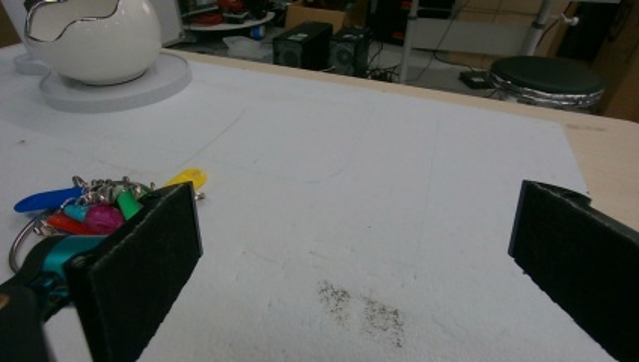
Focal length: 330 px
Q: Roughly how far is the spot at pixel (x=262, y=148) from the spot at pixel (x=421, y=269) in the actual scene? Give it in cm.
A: 17 cm
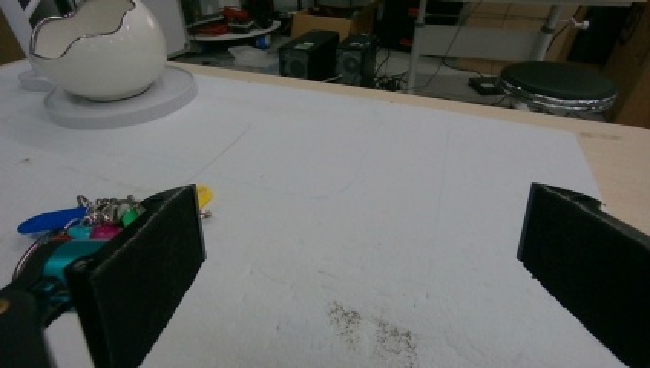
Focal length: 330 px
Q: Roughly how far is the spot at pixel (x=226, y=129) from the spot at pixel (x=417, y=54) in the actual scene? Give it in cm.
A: 149 cm
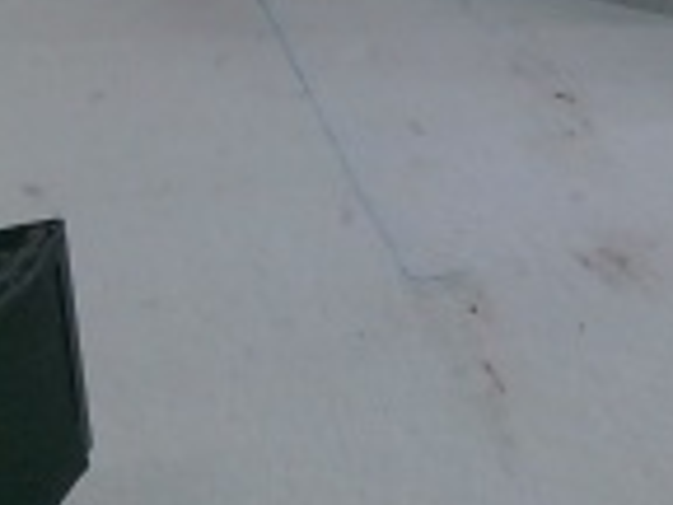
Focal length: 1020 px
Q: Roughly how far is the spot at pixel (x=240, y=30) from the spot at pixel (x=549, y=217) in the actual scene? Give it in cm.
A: 9 cm
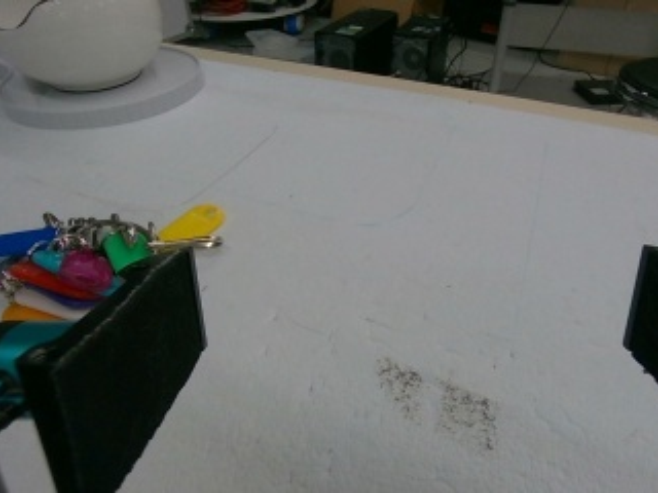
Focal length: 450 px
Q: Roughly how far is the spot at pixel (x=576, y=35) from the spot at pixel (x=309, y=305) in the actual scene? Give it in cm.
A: 174 cm
